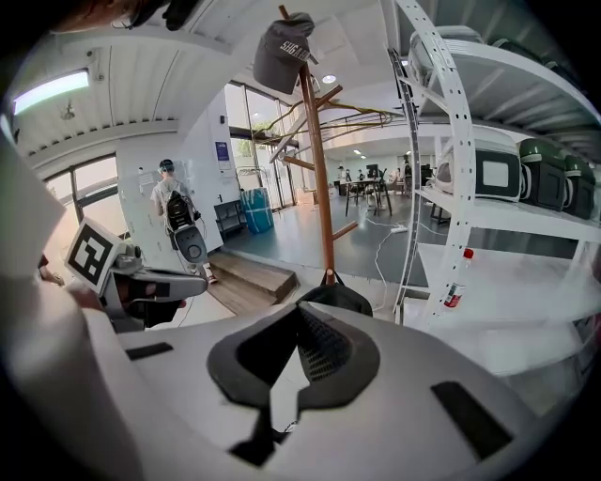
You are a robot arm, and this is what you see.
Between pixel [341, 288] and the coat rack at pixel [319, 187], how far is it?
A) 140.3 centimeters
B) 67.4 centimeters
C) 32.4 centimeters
C
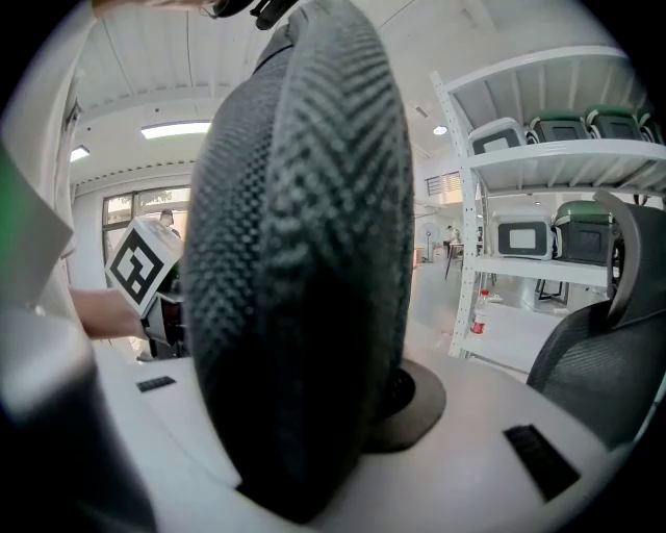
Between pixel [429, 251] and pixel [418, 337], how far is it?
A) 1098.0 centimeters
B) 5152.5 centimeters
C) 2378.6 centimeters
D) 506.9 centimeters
D
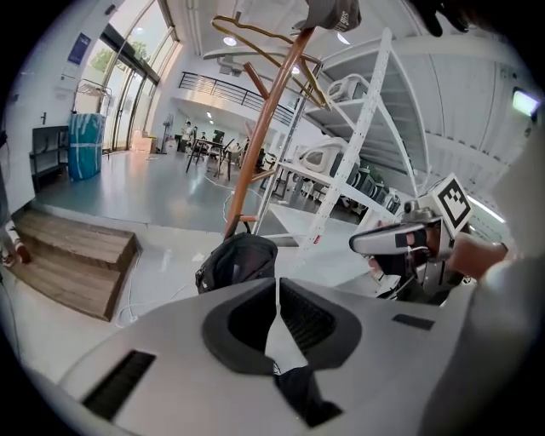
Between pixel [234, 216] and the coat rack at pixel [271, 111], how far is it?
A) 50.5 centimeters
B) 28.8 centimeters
B
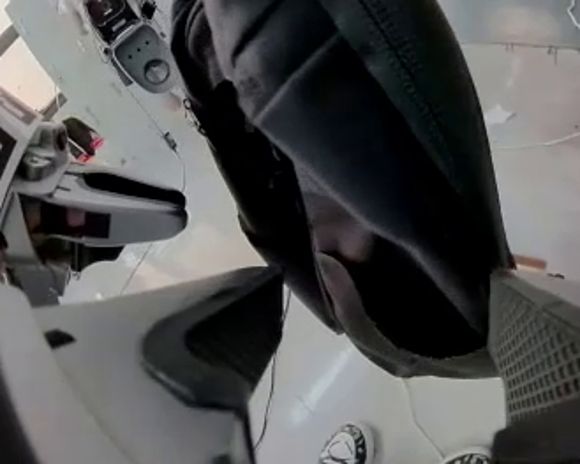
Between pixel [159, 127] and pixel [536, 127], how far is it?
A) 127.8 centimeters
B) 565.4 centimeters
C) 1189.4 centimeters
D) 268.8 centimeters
D
